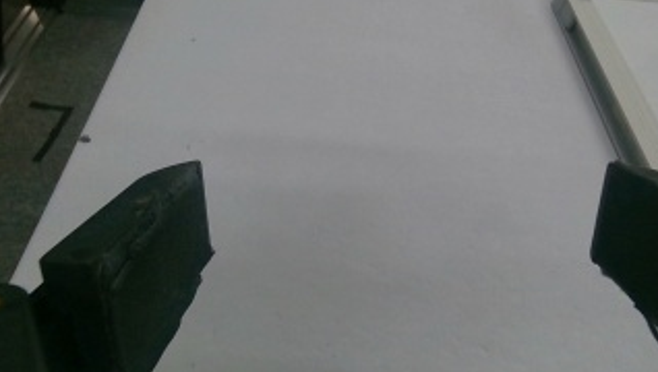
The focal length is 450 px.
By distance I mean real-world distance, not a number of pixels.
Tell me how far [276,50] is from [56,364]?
0.183 m

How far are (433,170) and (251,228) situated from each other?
78 mm

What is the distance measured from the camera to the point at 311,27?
236 millimetres

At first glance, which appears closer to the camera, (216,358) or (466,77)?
(216,358)

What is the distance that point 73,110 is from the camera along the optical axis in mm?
1107

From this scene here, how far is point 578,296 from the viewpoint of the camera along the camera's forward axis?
0.158m

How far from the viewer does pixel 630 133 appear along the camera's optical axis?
7.67 inches

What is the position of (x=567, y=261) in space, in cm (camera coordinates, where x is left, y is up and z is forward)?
(-9.1, -2.9, 16.6)

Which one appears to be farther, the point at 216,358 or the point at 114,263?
the point at 216,358

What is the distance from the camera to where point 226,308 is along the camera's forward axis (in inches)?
5.82

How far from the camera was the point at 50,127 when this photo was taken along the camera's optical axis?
1.075 m

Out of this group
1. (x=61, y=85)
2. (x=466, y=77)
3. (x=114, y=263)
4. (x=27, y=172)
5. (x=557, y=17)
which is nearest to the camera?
(x=114, y=263)

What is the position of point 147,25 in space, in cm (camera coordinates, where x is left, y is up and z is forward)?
(9.0, 8.0, 22.8)

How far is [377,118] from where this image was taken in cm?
20.1

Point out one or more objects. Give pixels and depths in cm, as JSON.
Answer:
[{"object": "bare white tabletop", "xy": [361, 83], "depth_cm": 21.4}, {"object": "whiteboard", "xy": [617, 114], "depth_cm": 20.3}]

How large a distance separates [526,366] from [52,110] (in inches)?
48.41

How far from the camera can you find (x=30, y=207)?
0.952m

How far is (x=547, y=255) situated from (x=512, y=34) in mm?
139
